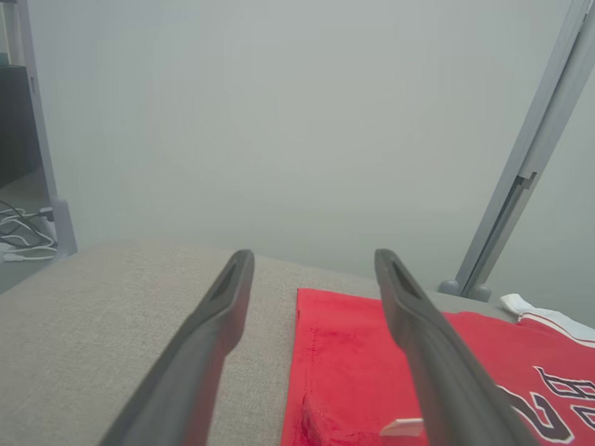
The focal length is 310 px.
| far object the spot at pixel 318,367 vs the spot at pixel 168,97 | spot at pixel 168,97 |
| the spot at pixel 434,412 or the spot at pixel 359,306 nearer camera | spot at pixel 434,412 |
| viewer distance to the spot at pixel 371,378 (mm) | 242 |
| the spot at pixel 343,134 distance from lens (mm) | 535 |
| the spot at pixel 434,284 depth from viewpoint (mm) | 640 |
